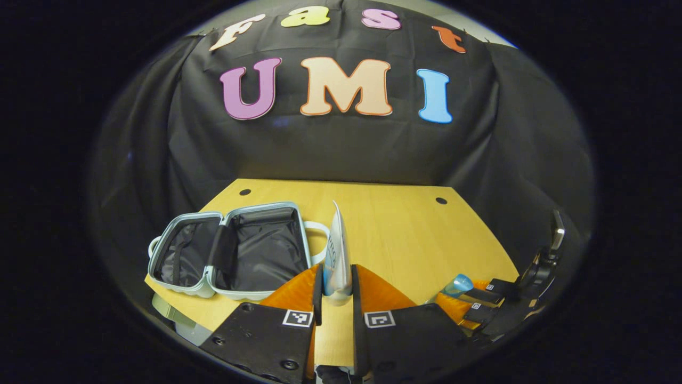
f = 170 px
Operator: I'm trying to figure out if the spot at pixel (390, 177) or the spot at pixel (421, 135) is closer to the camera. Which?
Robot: the spot at pixel (421, 135)
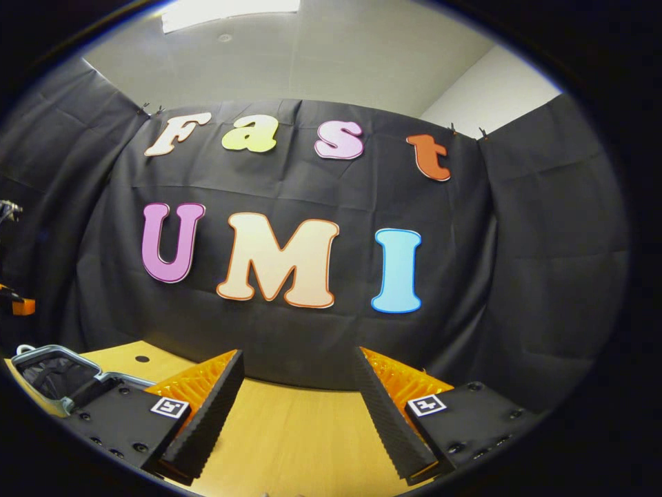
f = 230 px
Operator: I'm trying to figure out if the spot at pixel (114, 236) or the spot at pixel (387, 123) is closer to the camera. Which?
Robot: the spot at pixel (114, 236)
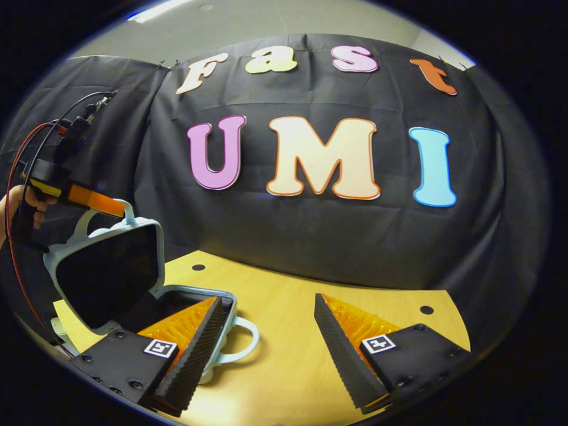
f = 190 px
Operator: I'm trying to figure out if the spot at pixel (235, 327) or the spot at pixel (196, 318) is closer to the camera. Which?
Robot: the spot at pixel (196, 318)
